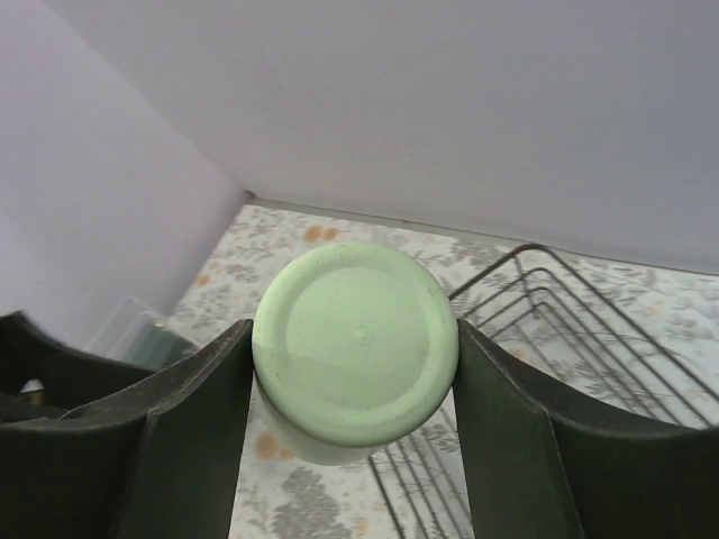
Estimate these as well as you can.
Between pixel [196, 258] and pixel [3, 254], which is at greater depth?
Pixel [196, 258].

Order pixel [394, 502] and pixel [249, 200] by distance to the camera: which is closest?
Pixel [394, 502].

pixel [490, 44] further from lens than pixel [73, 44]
No.

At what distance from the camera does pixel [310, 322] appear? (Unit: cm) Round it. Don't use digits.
Thirteen centimetres.

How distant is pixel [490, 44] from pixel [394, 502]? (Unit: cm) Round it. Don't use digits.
Forty-six centimetres.

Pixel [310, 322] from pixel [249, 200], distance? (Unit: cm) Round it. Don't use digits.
Ninety-one centimetres.

